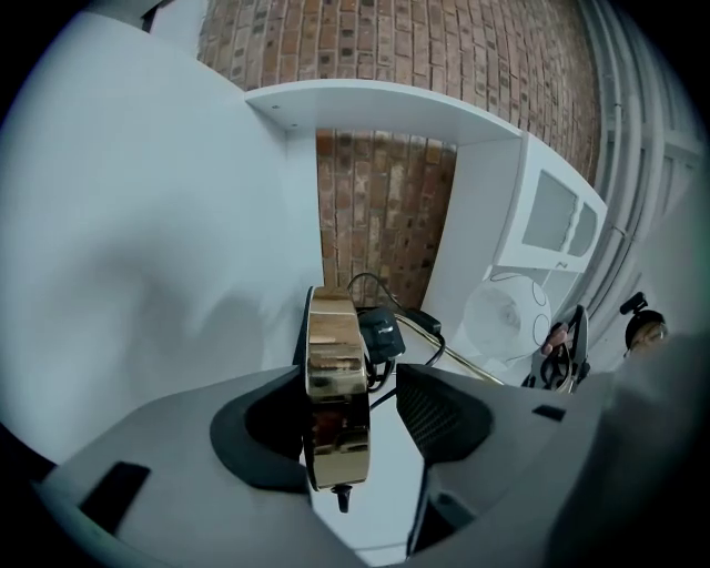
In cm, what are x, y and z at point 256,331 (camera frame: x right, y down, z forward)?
(-19.8, 9.7, 29.9)

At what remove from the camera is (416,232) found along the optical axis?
61.7 cm

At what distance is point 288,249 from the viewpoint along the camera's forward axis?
499 millimetres

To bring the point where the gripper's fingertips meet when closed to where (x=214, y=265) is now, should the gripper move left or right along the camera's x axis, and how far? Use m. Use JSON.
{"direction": "left", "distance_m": 0.197}

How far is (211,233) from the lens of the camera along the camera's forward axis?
0.17 m

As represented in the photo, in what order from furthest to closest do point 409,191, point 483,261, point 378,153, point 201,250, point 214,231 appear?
point 409,191
point 378,153
point 483,261
point 214,231
point 201,250

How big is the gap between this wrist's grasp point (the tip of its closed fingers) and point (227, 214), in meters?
0.27

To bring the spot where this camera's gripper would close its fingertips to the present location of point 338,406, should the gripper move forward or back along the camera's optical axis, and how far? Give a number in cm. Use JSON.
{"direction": "back", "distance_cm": 2.1}

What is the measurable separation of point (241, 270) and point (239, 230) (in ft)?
0.22

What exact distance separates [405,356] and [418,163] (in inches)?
27.17

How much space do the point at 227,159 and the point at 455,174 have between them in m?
0.60

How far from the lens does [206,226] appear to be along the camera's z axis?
0.16 meters

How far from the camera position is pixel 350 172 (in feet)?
1.61

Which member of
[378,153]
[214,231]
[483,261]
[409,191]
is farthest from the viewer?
[409,191]

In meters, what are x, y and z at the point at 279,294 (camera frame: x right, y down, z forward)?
(-0.204, 0.032, 0.421)

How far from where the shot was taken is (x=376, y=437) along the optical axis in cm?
53.8

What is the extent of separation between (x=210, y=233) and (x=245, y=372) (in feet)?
0.77

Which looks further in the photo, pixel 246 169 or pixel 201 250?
pixel 246 169

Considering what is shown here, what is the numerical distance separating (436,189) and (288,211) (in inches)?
20.10

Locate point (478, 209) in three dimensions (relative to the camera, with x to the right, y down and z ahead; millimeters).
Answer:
(325, -195, 366)

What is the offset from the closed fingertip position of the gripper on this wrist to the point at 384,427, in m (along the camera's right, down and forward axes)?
(0.110, 0.556, 0.458)

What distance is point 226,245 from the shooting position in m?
0.21

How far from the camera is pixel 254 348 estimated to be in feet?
0.93

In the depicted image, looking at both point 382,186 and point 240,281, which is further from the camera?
point 382,186

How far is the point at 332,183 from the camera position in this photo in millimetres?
507

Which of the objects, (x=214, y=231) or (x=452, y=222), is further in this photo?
(x=452, y=222)

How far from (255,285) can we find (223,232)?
131 mm
